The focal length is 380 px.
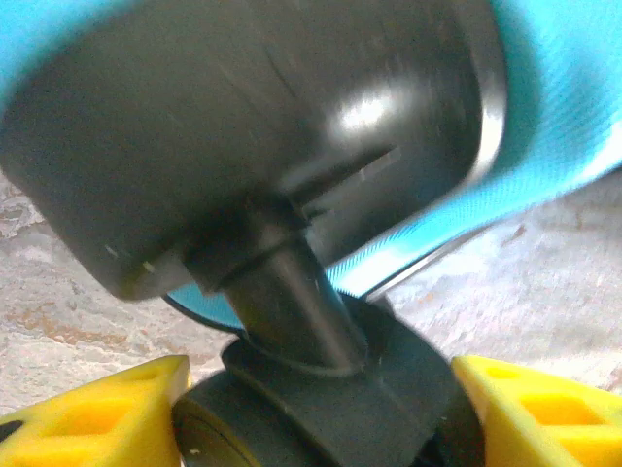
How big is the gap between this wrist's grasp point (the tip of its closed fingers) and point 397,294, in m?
0.17

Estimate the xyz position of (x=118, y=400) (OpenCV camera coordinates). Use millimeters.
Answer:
(-36, 30, 69)

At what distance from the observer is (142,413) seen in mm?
69

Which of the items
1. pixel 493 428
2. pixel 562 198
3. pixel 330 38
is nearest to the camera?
pixel 330 38

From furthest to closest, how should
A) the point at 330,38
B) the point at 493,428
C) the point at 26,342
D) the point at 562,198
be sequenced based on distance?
the point at 562,198
the point at 26,342
the point at 493,428
the point at 330,38

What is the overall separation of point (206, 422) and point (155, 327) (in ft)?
0.62

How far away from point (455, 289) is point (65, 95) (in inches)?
9.85

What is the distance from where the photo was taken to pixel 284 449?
0.198 ft

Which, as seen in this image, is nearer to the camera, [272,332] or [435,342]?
[272,332]

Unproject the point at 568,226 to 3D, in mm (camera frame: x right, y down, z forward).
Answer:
(183, -6, 274)

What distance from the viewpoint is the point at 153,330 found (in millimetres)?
235

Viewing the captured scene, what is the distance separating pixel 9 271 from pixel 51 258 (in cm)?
2.5

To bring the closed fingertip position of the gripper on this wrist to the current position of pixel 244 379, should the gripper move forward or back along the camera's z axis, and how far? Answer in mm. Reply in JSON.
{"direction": "back", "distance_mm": 26}

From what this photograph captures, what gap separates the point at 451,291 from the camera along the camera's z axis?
25.8 centimetres

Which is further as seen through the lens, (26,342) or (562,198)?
(562,198)

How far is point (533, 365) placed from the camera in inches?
10.05

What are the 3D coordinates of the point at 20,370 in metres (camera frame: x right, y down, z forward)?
(-0.175, 0.081, 0.224)

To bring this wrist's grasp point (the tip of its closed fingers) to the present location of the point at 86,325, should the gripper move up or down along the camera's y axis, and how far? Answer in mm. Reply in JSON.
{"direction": "down", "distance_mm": 21}

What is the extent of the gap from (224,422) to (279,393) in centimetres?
1.0

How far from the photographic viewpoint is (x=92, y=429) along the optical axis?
6.0 centimetres

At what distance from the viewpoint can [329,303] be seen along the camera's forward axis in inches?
2.58

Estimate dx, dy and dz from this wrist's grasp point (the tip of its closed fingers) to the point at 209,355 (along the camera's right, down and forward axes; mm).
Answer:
(-67, 40, 143)

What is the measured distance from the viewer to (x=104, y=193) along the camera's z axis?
0.06m

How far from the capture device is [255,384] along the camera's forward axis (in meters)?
0.07

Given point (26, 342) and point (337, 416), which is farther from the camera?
point (26, 342)

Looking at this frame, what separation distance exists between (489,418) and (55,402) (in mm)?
85
